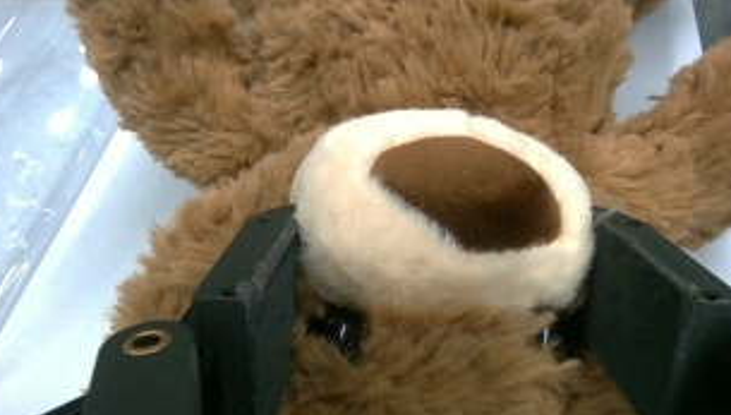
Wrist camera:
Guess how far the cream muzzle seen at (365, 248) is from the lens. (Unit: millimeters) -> Approx. 88 millimeters
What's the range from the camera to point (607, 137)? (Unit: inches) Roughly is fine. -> Approx. 6 inches
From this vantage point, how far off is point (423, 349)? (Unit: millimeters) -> Approx. 86 millimeters
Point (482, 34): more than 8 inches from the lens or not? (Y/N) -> N
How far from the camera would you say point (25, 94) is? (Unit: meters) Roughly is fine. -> Approx. 0.29 meters
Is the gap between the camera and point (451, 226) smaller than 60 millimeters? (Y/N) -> N
